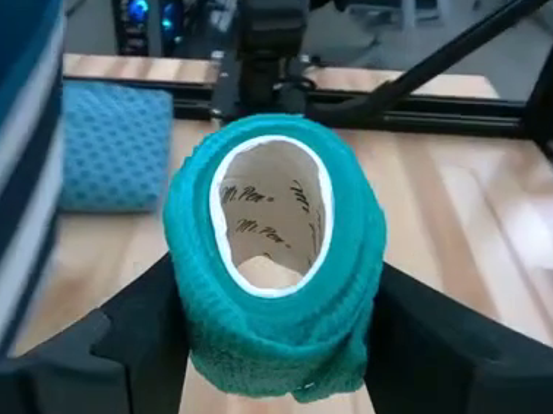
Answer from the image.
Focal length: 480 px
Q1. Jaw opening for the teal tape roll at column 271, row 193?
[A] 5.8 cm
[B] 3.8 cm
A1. B

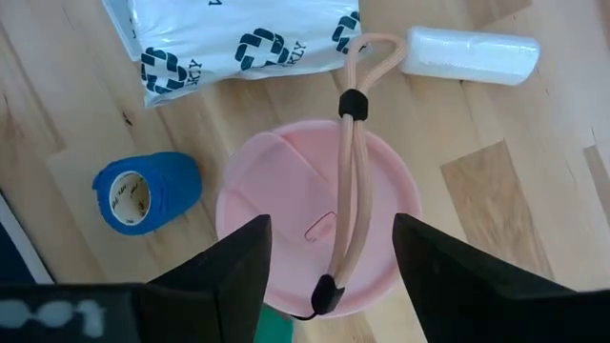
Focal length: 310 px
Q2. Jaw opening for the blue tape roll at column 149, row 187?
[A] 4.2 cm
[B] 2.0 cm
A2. A

